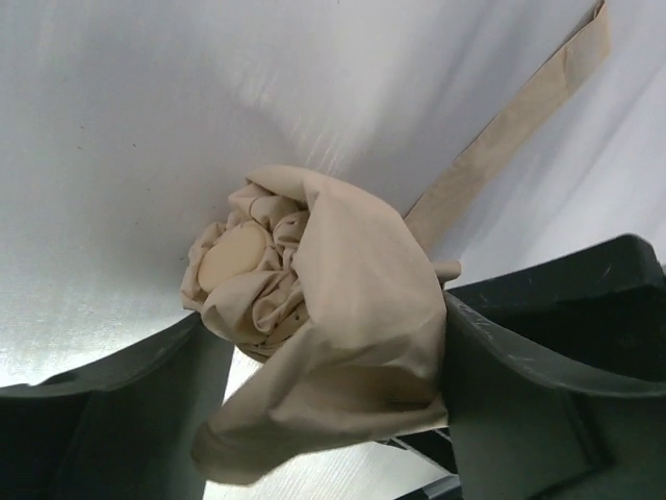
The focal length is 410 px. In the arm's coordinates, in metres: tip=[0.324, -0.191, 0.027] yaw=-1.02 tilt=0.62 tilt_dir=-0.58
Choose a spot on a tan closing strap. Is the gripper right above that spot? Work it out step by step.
Tan closing strap: at (560, 77)
Spot straight below the gripper: (331, 301)
Gap right in the picture ≈ 0.143 m
Gap up in the picture ≈ 0.057 m
Picture right, in the arm's axes = (cos(yaw), sin(yaw)) = (cos(-1.02), sin(-1.02)) = (0.523, -0.852)
Picture up, in the arm's axes = (-sin(yaw), cos(yaw)) = (0.852, 0.523)
Move = gap right × picture right + gap up × picture up = 0.143 × (0.523, -0.852) + 0.057 × (0.852, 0.523) = (0.123, -0.092) m
Goal = tip + move = (0.324, -0.191) + (0.123, -0.092) = (0.447, -0.283) m
Length of the move = √(0.123² + (-0.092)²) = 0.154 m
Lined up (within 0.02 m)? 0.154 ≥ 0.02, so no
